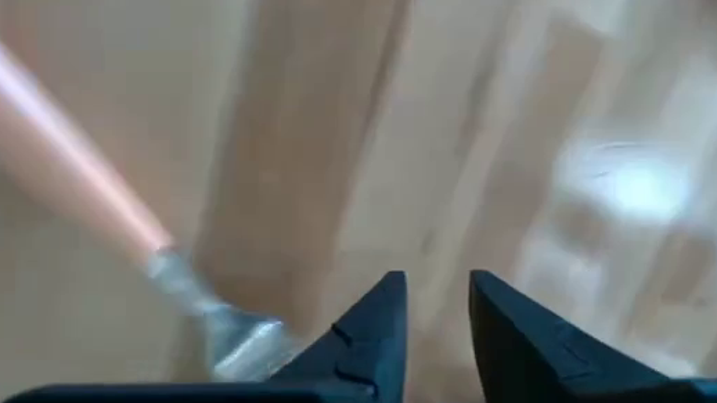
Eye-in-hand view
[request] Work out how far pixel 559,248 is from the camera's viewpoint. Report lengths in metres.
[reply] About 0.203 metres
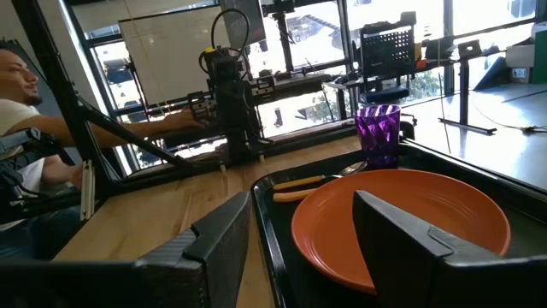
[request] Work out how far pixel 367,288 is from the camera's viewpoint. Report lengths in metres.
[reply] About 0.264 metres
